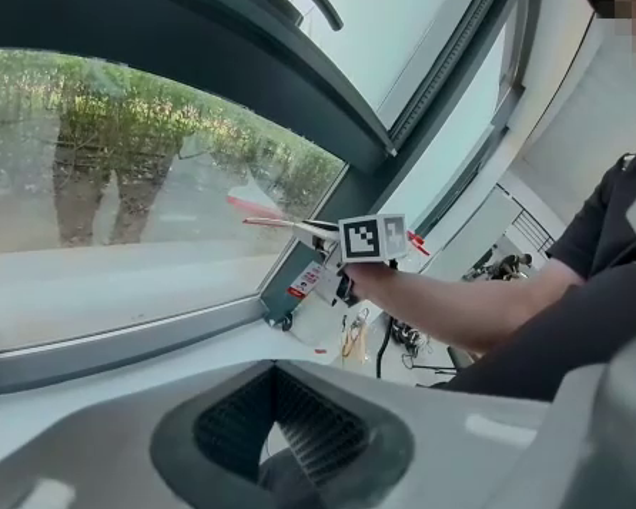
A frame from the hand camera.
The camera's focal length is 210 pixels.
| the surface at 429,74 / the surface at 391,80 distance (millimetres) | 94 |
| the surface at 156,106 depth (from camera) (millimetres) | 203 |
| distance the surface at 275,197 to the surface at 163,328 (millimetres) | 457 |
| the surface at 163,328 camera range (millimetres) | 452 |
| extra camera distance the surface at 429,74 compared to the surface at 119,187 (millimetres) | 161 |
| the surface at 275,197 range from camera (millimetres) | 522 |
